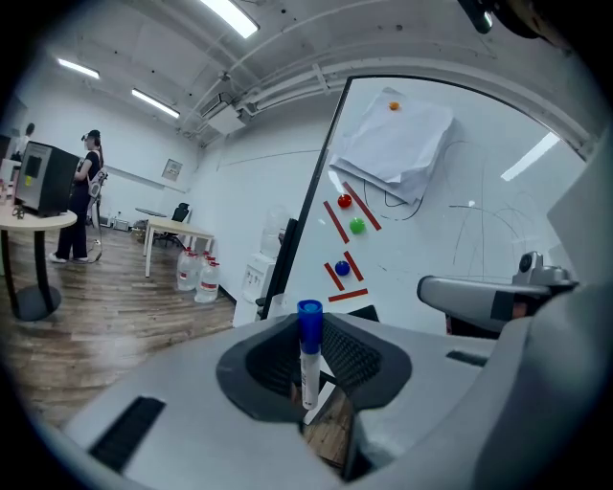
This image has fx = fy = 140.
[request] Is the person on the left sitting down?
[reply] No, the person on the left is standing.
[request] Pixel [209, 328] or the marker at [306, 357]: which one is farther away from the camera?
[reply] pixel [209, 328]
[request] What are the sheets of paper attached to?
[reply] The sheets of paper are on the whiteboard, held up by an orange magnet.
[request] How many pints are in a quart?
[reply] Two pints
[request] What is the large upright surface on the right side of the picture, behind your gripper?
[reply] A whiteboard
